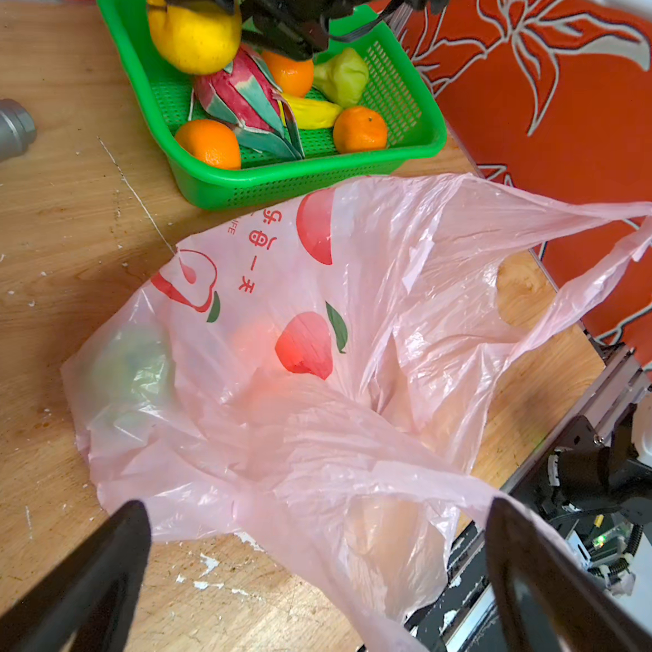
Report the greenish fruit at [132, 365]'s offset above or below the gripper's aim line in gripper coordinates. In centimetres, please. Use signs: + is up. -5.8
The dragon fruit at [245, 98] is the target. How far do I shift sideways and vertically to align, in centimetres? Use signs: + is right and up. [-7.3, +9.2]
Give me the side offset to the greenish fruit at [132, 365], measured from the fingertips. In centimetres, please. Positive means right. -12.0
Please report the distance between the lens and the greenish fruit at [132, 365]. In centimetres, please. 25.1
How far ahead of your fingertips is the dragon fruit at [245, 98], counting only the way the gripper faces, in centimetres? 40.0
